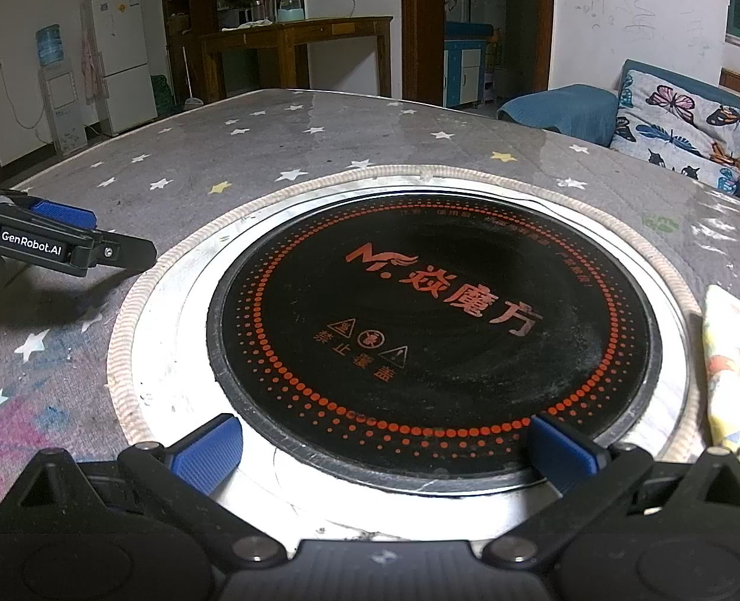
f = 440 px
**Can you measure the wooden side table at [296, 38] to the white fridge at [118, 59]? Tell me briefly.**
I'd say 314.7 centimetres.

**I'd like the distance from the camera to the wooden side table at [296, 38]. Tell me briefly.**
The wooden side table at [296, 38] sits about 162.5 centimetres away.

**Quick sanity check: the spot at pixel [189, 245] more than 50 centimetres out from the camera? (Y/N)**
N

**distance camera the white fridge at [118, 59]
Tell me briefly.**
That's 341.9 centimetres.

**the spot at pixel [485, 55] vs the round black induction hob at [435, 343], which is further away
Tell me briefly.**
I'd go with the spot at pixel [485, 55].

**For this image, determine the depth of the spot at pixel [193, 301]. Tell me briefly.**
The depth is 23.1 centimetres.

